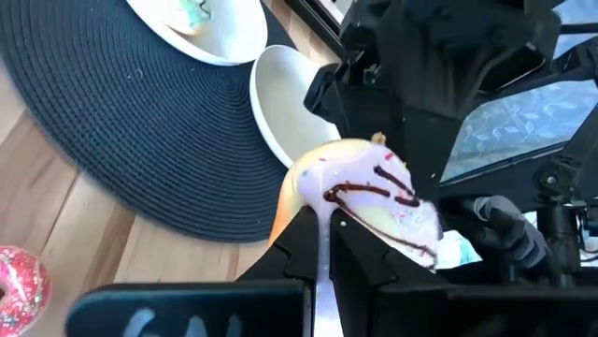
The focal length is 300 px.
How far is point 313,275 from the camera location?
0.063 meters

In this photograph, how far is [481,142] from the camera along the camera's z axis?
7.040 feet

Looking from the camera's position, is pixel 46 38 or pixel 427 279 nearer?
pixel 427 279

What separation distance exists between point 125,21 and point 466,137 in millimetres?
2375

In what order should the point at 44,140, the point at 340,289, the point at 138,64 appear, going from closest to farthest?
the point at 340,289, the point at 44,140, the point at 138,64

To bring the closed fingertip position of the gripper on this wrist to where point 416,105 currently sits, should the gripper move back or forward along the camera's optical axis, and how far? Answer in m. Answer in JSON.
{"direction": "forward", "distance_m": 0.021}

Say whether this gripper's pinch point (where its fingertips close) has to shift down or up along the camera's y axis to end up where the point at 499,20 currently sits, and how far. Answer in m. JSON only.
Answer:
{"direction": "up", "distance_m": 0.078}

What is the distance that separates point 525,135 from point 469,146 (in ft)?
1.116

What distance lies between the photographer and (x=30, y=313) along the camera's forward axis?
158 millimetres

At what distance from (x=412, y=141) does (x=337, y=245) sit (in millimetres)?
67

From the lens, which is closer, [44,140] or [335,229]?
[335,229]

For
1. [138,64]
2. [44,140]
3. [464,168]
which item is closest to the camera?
[44,140]

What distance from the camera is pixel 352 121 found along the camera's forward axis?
16.4 centimetres

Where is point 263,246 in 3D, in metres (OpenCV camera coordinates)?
(-0.039, 0.077, 0.313)

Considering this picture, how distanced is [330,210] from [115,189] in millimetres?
189

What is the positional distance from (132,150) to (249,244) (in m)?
0.137

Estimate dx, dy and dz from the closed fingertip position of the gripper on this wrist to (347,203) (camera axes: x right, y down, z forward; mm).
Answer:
(7, -7, 4)

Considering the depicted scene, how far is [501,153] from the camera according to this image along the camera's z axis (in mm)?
2072

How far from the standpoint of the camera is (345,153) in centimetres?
11.6

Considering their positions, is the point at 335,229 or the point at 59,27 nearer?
the point at 335,229

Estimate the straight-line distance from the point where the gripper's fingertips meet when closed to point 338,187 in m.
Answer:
0.014

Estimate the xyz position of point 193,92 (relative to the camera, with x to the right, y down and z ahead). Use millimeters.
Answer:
(-110, -81, 309)

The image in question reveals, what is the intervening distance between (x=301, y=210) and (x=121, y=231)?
0.178 meters

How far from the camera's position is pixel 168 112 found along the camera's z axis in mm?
279

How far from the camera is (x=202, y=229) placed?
265mm

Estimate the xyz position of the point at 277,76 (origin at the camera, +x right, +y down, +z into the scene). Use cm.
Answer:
(-3.2, -13.1, 41.5)

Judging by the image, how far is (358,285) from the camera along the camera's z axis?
2.79 inches
